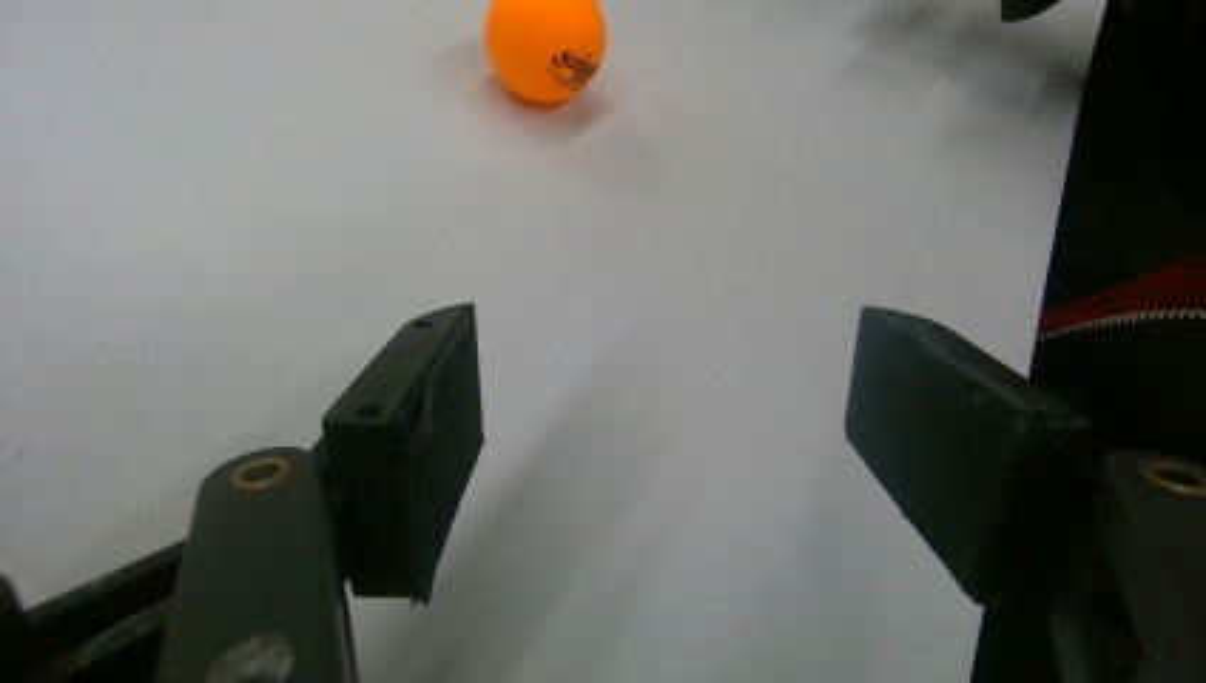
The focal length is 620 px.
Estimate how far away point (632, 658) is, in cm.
12.6
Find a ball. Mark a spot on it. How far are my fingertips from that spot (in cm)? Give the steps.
Where the fingertips would meet: at (658, 352), depth ≈ 11.2 cm
Ball: at (547, 49), depth ≈ 19.1 cm
Ahead = object depth - fingertip depth = 19.1 - 11.2 = 7.9 cm
Right of the fingertips ≈ -2.7 cm
Down from the fingertips ≈ -9.3 cm
Straight-line distance = √(ahead² + right² + down²) = √(7.9² + (-2.7)² + (-9.3)²) = 12.5 cm
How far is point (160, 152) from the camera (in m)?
0.169
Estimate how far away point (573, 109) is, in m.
0.220
